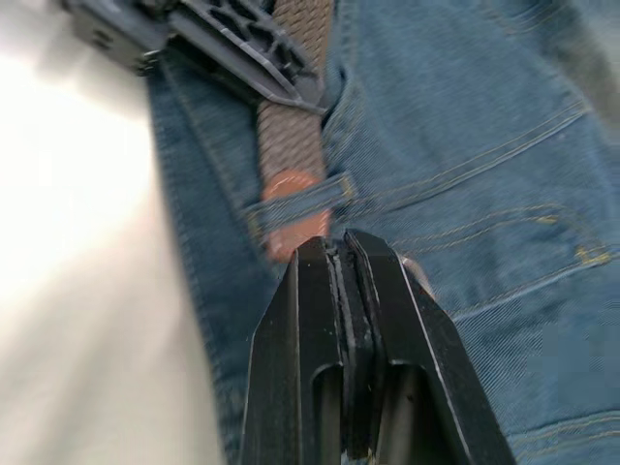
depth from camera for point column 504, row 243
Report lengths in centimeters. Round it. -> 20 cm from the camera.
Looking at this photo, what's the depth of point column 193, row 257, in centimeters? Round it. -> Close to 15 cm.
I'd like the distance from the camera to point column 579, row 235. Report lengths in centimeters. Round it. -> 23 cm, roughly.
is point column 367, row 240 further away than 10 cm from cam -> no
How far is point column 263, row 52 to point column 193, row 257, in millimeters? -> ~87 mm
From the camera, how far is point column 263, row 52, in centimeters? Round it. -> 15 cm.
